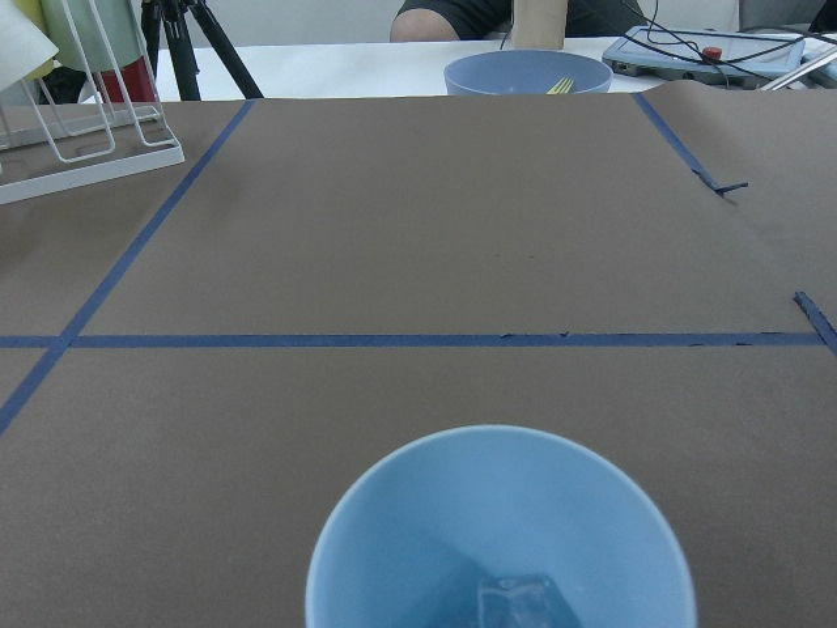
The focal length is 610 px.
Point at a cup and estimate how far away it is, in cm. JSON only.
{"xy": [496, 537], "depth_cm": 17.2}
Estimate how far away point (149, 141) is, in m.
0.537
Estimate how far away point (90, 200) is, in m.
0.466
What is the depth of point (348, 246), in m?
0.400
